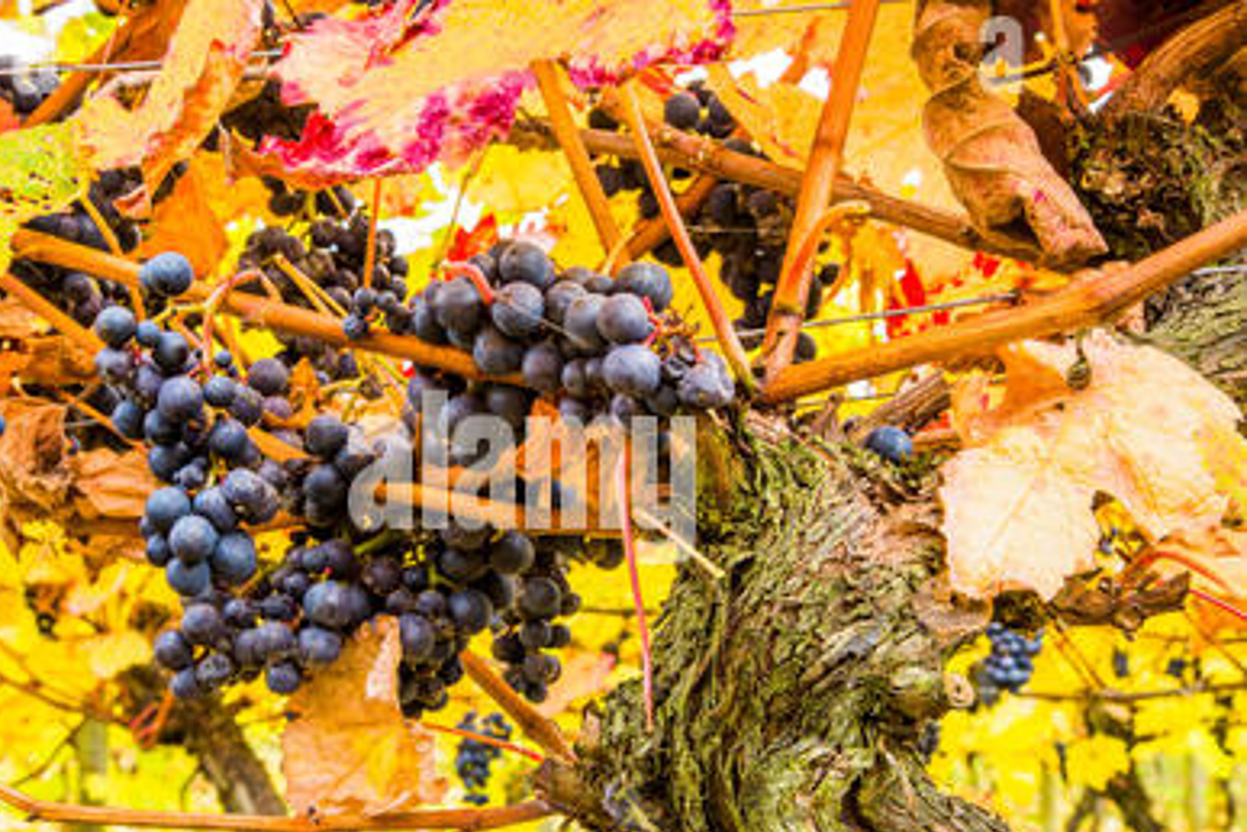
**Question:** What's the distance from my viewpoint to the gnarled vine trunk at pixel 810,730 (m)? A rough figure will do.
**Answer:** The gnarled vine trunk at pixel 810,730 sits about 0.45 m away.

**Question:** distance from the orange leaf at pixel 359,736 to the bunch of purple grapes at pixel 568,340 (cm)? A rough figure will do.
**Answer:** About 16 cm apart.

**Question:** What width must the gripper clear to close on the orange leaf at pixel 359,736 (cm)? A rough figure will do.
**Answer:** Somewhere near 5 cm.

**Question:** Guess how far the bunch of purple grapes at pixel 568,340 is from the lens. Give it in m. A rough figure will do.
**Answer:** Looks like 0.41 m.

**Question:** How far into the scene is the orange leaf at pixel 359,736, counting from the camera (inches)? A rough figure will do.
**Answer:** Looks like 19 in.

